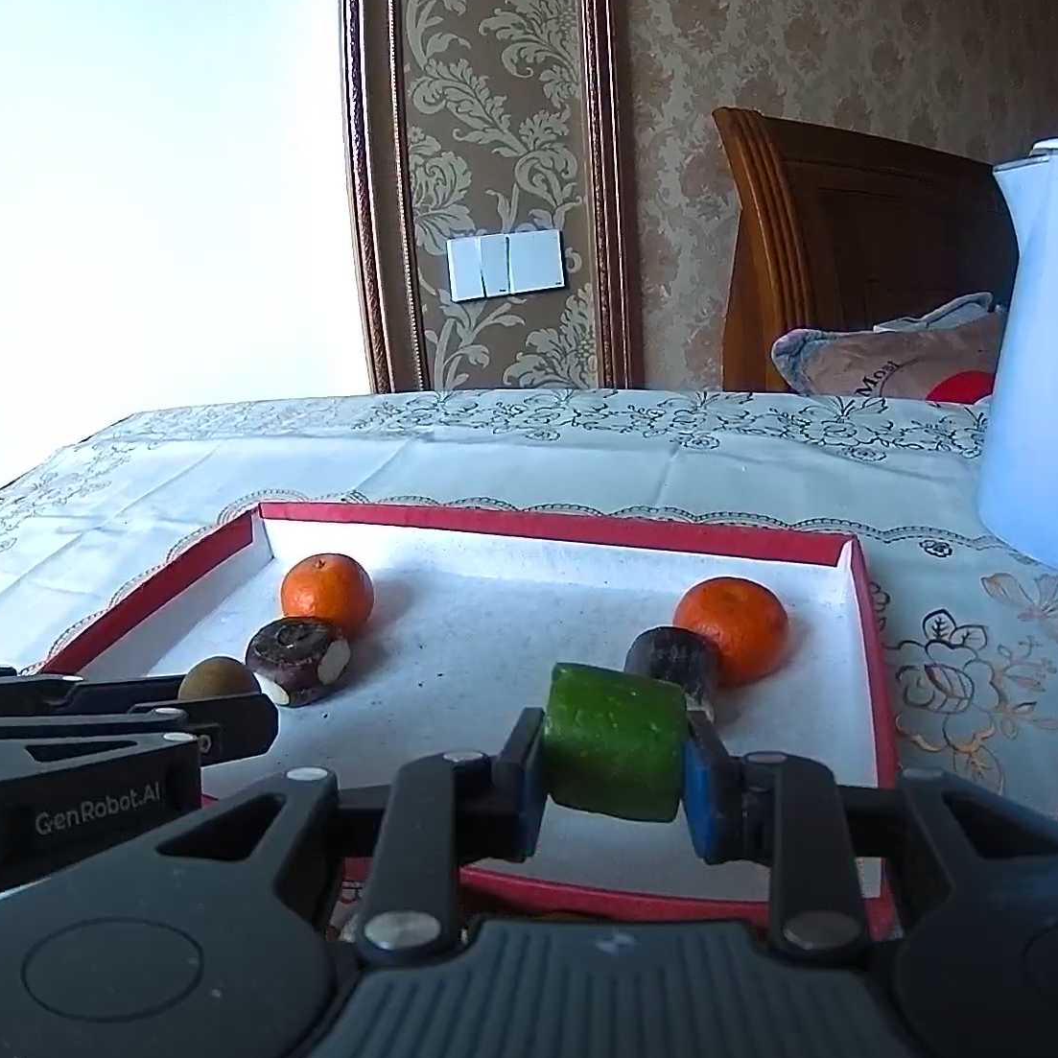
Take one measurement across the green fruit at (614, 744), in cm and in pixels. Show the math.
Real size ~ 2.7 cm
Edge pixels: (603, 813), (626, 673)
Size in the image = sqrt((626 - 603)**2 + (813 - 673)**2) = 142 px
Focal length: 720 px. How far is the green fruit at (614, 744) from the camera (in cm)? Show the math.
Distance = focal length * real size / size in the image = 720 * 2.7 / 142 = 13.7 cm
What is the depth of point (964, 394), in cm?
94.2
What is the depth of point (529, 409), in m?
0.610
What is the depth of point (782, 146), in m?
1.103
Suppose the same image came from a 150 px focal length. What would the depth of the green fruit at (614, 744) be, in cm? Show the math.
Distance = focal length * real size / size in the image = 150 * 2.7 / 142 = 2.9 cm
